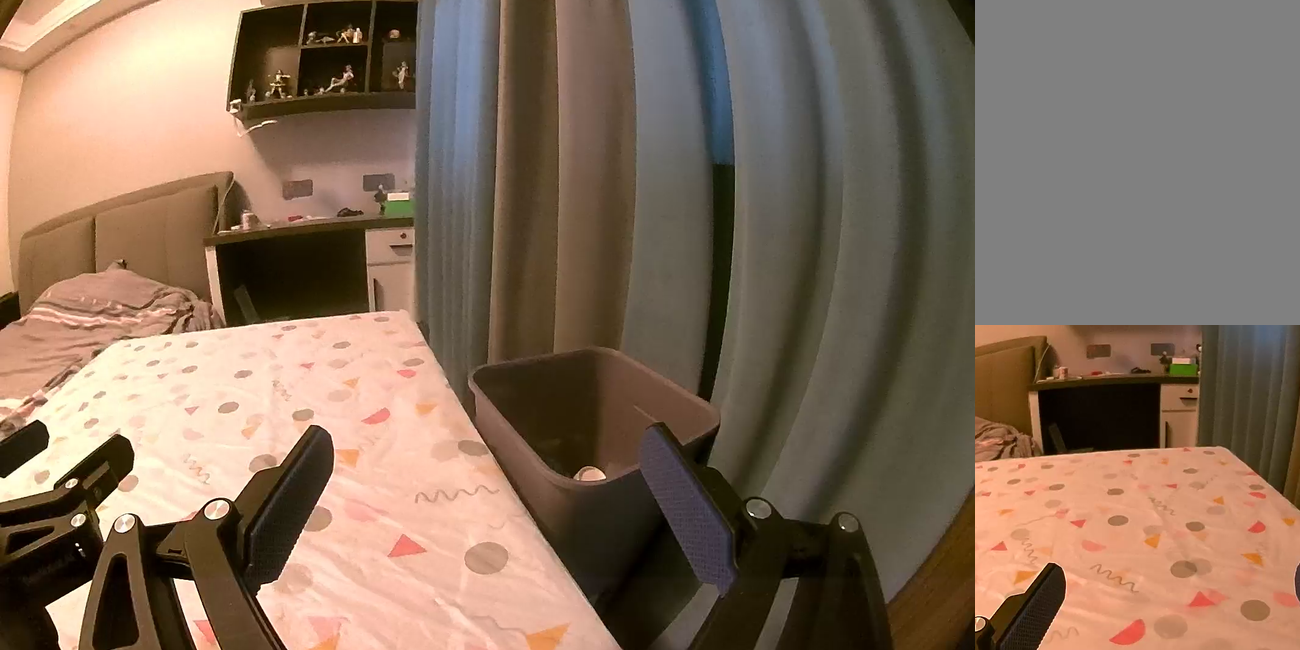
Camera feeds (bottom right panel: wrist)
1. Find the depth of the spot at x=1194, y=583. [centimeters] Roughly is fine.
31 cm
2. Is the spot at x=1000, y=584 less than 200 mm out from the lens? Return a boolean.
false
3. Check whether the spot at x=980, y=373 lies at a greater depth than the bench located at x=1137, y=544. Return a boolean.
true
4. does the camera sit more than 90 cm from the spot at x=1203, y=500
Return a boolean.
false
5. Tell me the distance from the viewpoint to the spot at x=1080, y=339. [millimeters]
1799 mm
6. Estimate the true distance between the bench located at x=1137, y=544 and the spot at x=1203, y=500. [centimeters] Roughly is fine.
17 cm
